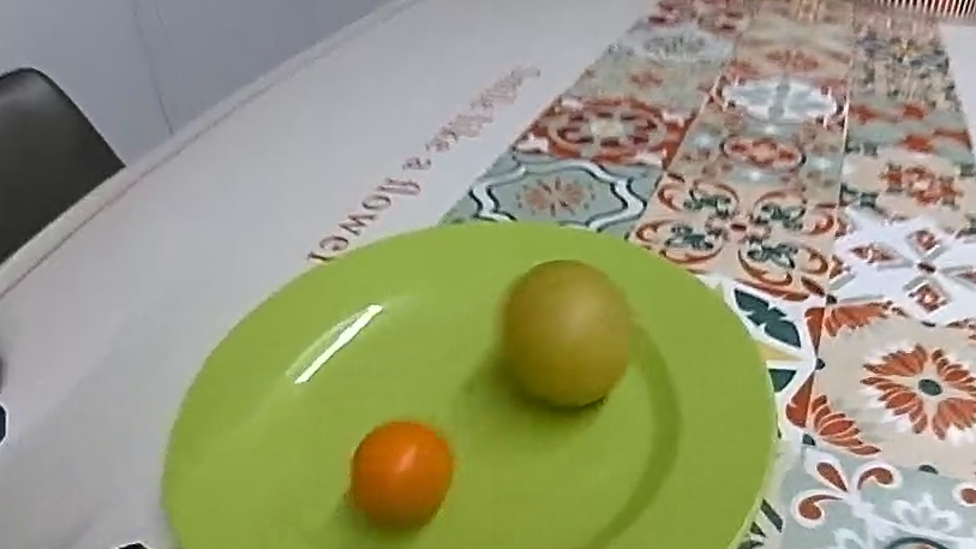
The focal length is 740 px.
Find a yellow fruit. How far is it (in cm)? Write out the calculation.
Location: (567, 315)
Edge pixels: (566, 260), (566, 407)
Size in pixels = 407 - 260 = 147 px
Actual size ≈ 5.0 cm
Depth = focal length × actual size / size in pixels = 740 × 5.0 / 147 = 25.2 cm
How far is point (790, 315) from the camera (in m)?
0.31
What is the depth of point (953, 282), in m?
0.32
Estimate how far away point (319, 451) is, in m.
0.26
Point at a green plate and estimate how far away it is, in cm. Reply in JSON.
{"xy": [574, 526], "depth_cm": 23.2}
